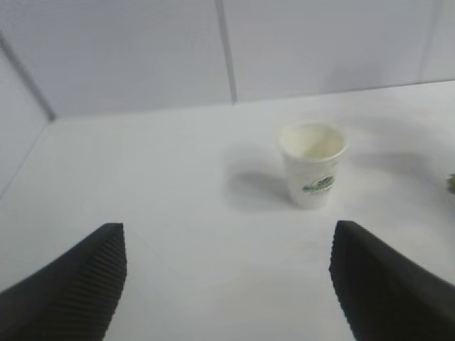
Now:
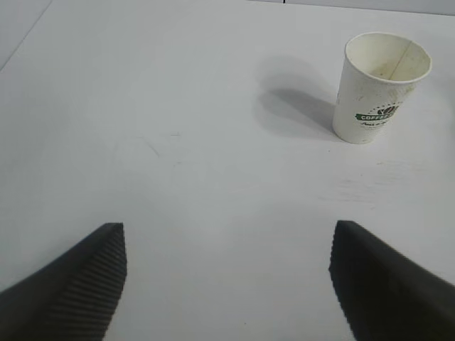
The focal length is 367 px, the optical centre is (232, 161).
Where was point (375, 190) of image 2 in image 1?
hidden
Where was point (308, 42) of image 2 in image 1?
[261, 132]
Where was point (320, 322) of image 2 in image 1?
out of view
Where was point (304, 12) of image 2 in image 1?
[254, 108]
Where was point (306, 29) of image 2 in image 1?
[257, 122]
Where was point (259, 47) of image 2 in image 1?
[221, 143]
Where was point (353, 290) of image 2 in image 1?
on the gripper
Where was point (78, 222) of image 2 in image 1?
out of view
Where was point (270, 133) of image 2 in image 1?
[238, 215]
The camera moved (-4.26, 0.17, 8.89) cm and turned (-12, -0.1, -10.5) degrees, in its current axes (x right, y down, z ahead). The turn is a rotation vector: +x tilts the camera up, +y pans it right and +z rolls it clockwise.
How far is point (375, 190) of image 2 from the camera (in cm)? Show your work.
Same point in image 1: hidden, so can't triangulate
Estimated depth ≈ 42.7 cm
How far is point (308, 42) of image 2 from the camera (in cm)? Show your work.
Same point in image 1: (261, 132)
Lens distortion: small
Corrected for the turn = (261, 132) rotated by (12, 0.1, 10.5) degrees = (275, 59)
Parallax in x = 275 - 308 = -33 px
Pixels from centre = 275 - 232 = 43 px
Depth = (focal length · move right - pixels from centre · move ahead) / parallax = (367 · (-4.26) - 43 · 8.89) / (-33) = (-1563.42 - 382.27) / (-33) = -1945.69 / (-33) = 59.0 cm
